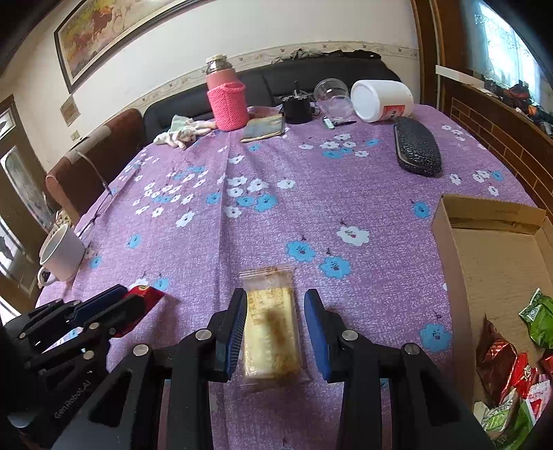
Let me know the depth of point column 395, row 131. Report lengths in centimeters. A rough figure will do. ~25 cm
Find an open cardboard box and give the pixel. column 449, row 242
For this image, determine the depth of the red packet at column 149, row 294. Report lengths in centimeters. A rough figure will do. ~14 cm
Locate a yellow cake packet and estimate the distance from the camera (centimeters). column 271, row 325, 14 cm
Looking at this photo, what's the depth of point column 376, row 91 in centimeters? A rough figure will do. ~27 cm
